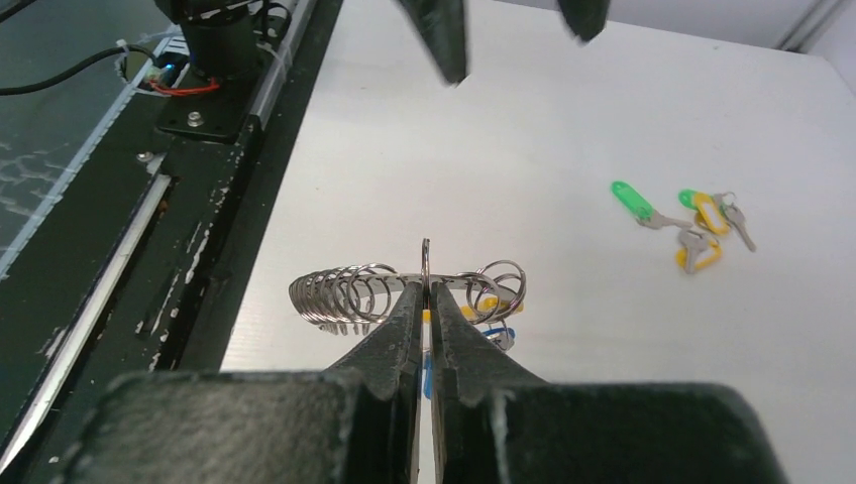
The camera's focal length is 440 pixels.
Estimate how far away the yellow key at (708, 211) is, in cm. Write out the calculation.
Actual size: about 4.6 cm
Edge pixels: (698, 192), (721, 234)
Size in pixels = sqrt((721 - 698)^2 + (234 - 192)^2) = 48 px
Depth = focal length * actual size / size in pixels = 440 * 4.6 / 48 = 42.2 cm
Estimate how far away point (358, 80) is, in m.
0.466
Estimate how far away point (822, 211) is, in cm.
45.0
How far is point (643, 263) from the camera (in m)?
0.381
